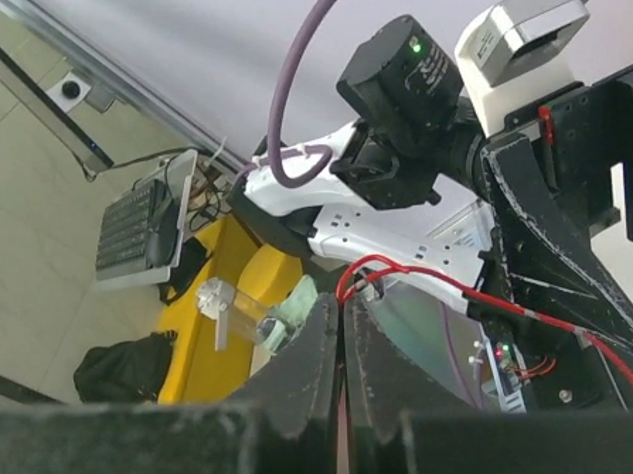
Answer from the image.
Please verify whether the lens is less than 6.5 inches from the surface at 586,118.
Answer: nope
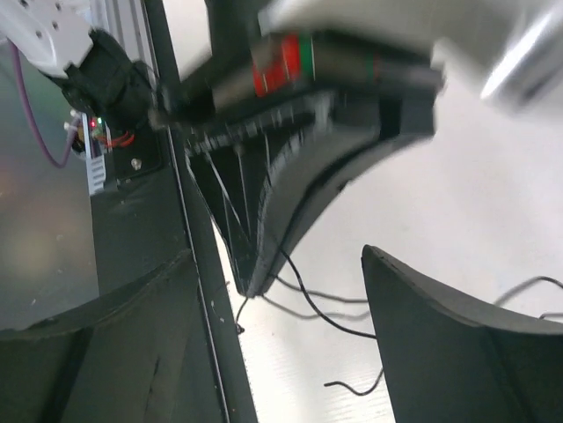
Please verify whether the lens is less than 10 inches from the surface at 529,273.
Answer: nope
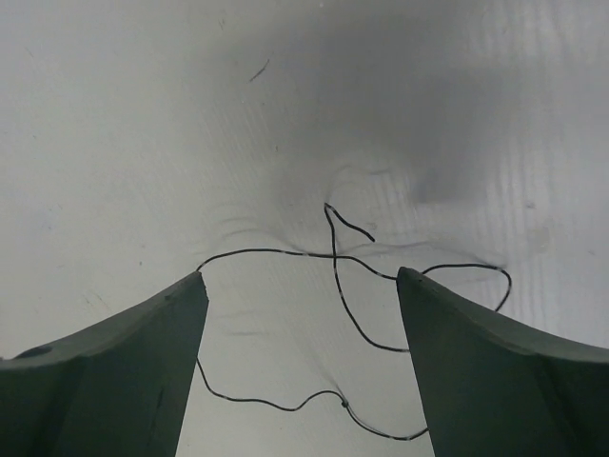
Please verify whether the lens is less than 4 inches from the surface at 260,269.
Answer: nope
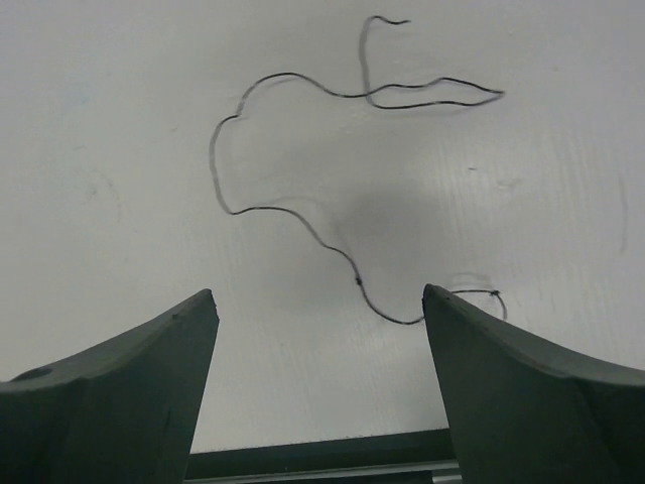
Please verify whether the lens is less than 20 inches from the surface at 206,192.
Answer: yep
